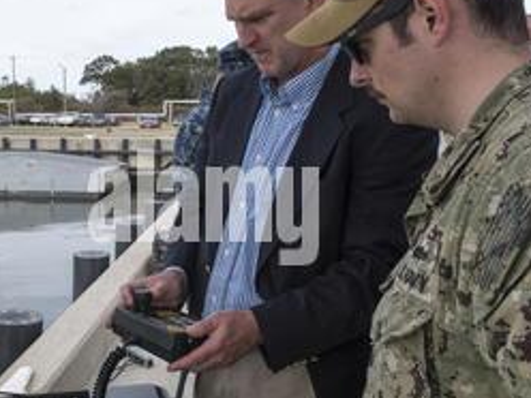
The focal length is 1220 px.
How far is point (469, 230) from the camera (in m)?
1.485
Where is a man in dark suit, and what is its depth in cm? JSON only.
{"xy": [277, 268], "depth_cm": 224.8}
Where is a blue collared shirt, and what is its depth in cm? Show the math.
Pixel: (262, 185)
Edge pixels: (217, 311), (332, 48)
Apparent span = √((332 − 217)² + (311 − 48)²) = 287 px
True span ≈ 55.0 cm
Distance from the camera = focal length × true span / apparent span = 1220 × 55.0 / 287 = 233.8 cm
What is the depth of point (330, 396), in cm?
223.3
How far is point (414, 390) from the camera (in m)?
1.549
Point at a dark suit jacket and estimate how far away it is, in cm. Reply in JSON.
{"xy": [347, 232], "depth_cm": 223.2}
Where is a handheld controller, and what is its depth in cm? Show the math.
Pixel: (155, 328)
Edge pixels: (116, 309), (193, 347)
Apparent span = √((193 − 116)² + (347 − 309)²) = 86 px
True span ≈ 15.0 cm
Distance from the camera = focal length × true span / apparent span = 1220 × 15.0 / 86 = 212.8 cm
